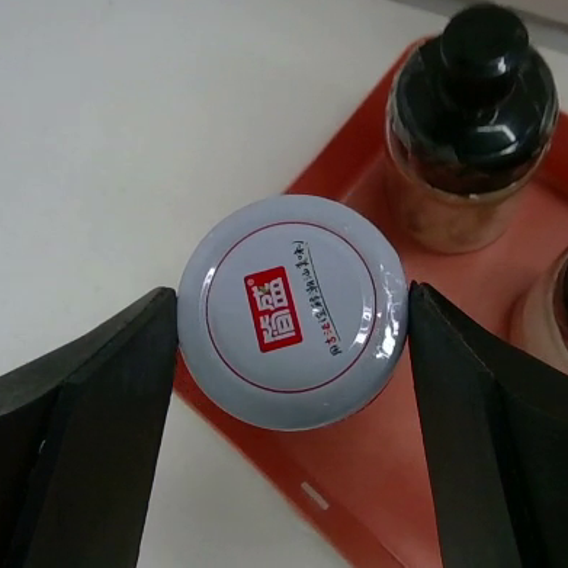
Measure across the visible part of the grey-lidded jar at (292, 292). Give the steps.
Physical span ≈ 5.9 cm
Edges: (292, 195), (292, 429)
Span in the image = 429 − 195 = 234 px
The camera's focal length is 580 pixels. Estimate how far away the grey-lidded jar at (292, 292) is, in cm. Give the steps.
Depth = focal length × physical span ÷ span in the image = 580 × 5.9 ÷ 234 = 14.6 cm
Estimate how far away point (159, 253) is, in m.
0.318
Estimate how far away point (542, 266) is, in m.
0.281
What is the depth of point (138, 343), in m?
0.113
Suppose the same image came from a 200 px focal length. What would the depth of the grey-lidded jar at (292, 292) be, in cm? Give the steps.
Depth = focal length × physical span ÷ span in the image = 200 × 5.9 ÷ 234 = 5.0 cm
